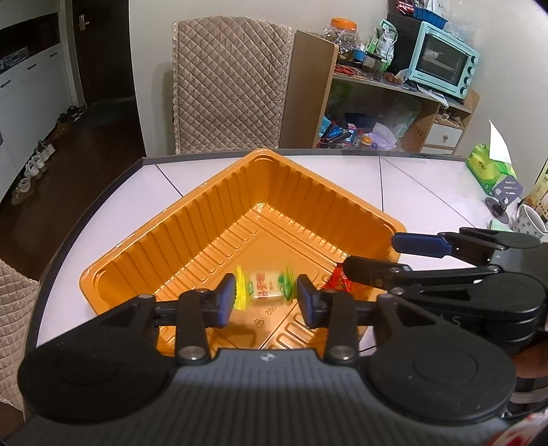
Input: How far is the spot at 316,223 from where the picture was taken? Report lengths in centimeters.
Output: Approximately 32.2 centimeters
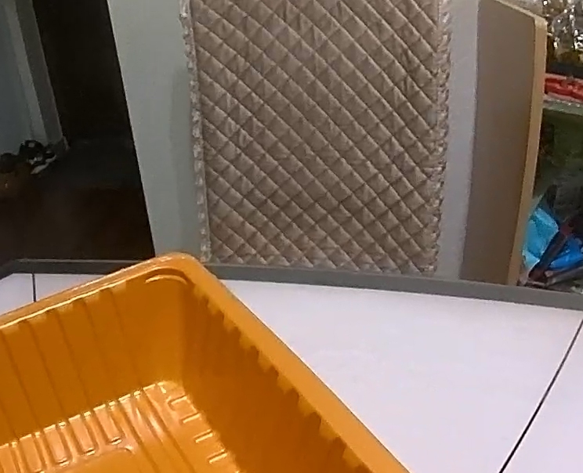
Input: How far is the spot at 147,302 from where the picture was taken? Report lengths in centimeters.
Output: Approximately 31.5 centimeters
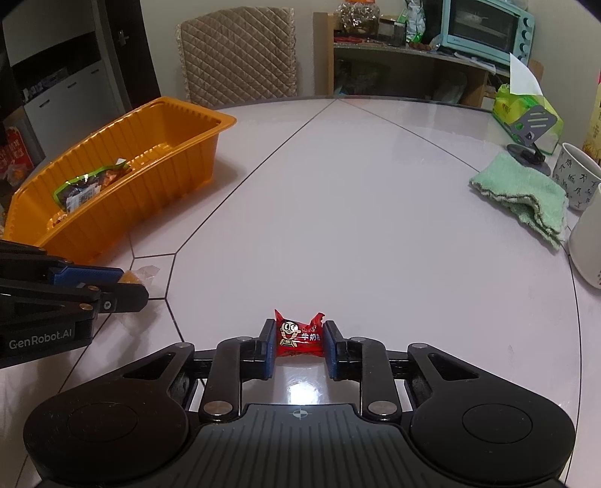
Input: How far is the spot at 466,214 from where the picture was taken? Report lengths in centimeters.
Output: Approximately 24.3 centimeters
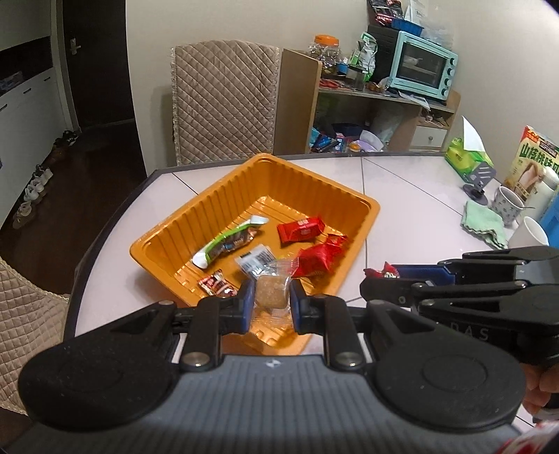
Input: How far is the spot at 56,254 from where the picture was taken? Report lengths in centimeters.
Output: Approximately 113.5 centimeters
